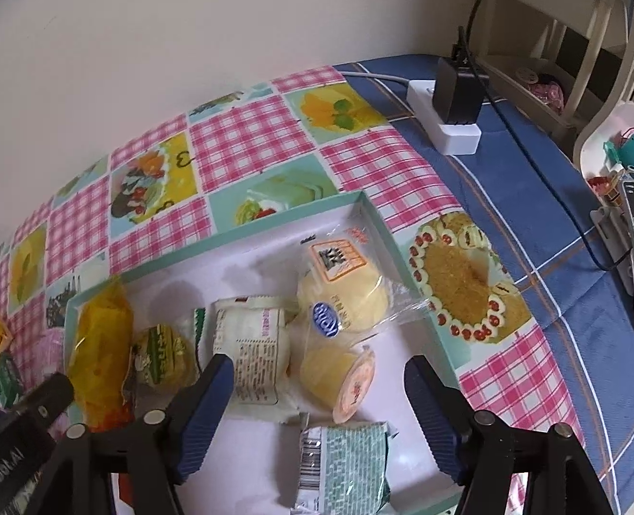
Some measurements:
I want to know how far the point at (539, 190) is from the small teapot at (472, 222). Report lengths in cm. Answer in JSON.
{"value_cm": null}
Is there a white bun in this image? Answer in JSON.
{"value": true}
For the log: distance between the jelly cup at (340, 376) and the point at (486, 265) in cm? Answer in JSON.
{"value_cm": 14.8}
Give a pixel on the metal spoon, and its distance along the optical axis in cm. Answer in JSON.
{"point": null, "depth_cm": null}
